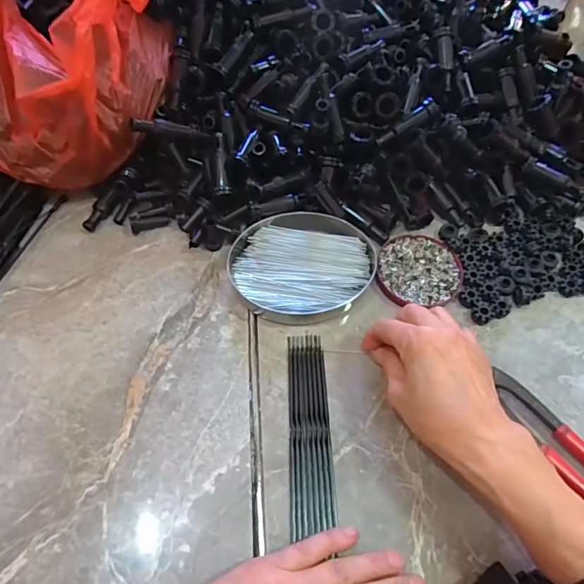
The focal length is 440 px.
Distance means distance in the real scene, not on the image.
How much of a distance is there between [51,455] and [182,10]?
45.3 centimetres

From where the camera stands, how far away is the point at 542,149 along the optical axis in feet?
1.577

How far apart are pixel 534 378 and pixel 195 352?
300 millimetres

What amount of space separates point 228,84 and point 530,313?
0.378 m

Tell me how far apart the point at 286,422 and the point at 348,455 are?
0.055 meters

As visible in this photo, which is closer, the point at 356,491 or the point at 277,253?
the point at 356,491

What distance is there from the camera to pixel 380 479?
335 millimetres

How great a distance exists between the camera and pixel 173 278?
0.423 metres

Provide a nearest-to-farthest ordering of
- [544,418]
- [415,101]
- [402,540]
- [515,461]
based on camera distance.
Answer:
1. [515,461]
2. [402,540]
3. [544,418]
4. [415,101]

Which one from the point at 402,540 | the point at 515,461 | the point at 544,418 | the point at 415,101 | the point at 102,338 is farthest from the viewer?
the point at 415,101

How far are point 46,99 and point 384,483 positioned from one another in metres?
0.428

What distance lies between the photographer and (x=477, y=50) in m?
0.469

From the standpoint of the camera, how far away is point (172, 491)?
327mm

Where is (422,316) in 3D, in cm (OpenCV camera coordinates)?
(10.2, 1.9, 34.1)

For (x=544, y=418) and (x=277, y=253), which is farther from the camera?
(x=277, y=253)

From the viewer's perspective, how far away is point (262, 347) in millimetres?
389

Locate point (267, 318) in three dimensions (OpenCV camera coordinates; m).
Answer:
(-0.023, 0.024, 0.403)

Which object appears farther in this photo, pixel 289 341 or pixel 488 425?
pixel 289 341

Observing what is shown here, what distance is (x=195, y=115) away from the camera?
456 millimetres

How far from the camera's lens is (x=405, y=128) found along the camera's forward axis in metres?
0.436

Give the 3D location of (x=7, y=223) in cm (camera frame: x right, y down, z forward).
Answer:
(-28.1, -6.7, 42.9)

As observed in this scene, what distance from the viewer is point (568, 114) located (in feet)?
1.661

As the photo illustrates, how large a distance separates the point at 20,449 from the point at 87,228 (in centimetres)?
21.3
